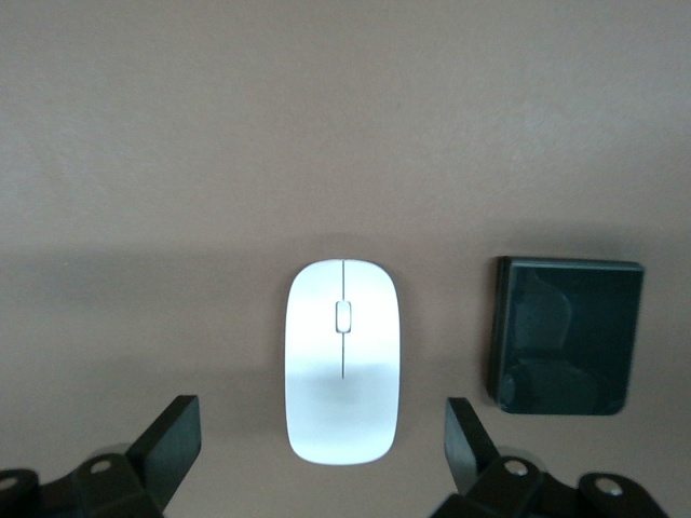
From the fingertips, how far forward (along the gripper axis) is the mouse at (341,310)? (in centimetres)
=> 4 cm
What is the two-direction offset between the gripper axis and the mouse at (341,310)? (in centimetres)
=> right: 1 cm; up: 4 cm
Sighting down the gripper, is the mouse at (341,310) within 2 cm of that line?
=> no
